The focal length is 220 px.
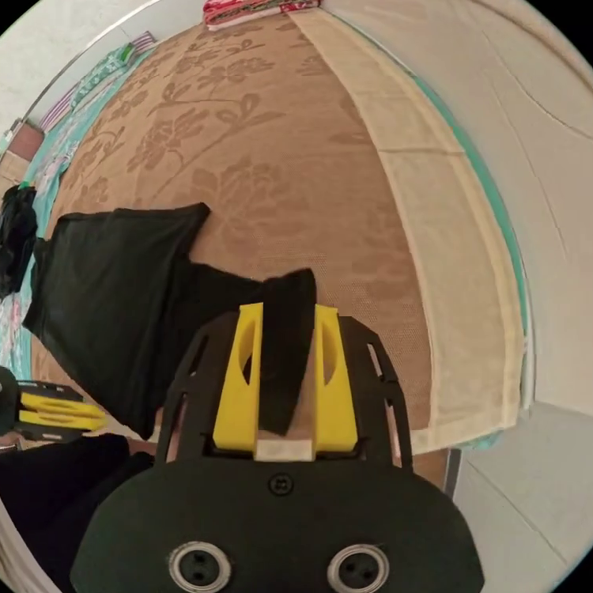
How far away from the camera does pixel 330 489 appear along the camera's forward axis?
41 millimetres

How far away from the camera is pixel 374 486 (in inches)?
1.63

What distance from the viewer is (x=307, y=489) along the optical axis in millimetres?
41

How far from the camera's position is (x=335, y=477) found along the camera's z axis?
0.04 meters

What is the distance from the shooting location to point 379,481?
0.138 ft

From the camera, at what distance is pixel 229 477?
0.136 feet

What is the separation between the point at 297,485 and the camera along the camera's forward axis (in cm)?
4.1
